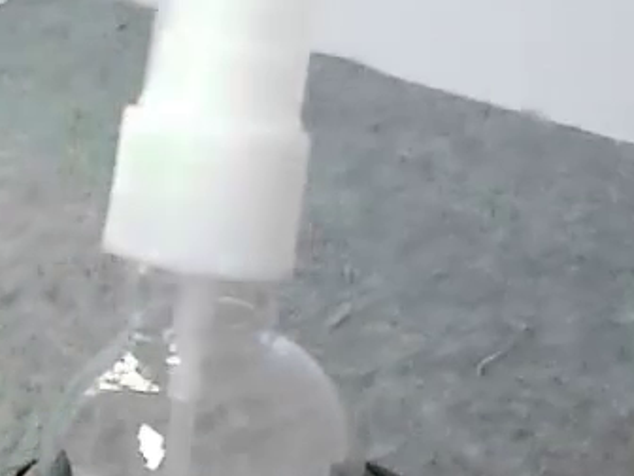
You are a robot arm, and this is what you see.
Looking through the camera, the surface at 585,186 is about 39.4 cm away.
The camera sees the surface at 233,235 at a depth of 11.7 cm.
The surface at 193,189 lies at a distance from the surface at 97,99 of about 35.3 cm.
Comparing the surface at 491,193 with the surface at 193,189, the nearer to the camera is the surface at 193,189.
